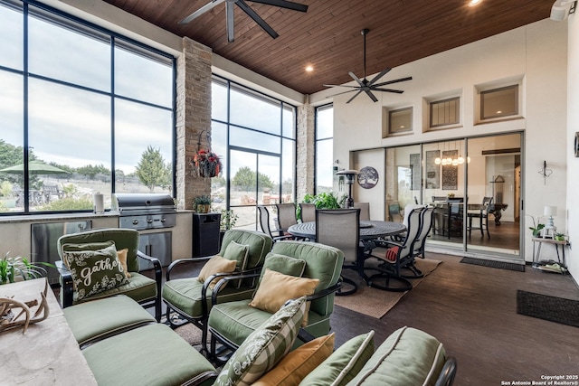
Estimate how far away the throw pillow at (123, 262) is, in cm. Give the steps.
Edge pixels: (125, 248), (127, 277)
Real size ≈ 27.6 cm
Apparent size = √((127 − 125)² + (277 − 248)²) = 29 px
Focal length ≈ 260 px
Distance = focal length × real size / apparent size = 260 × 27.6 / 29 = 247.4 cm
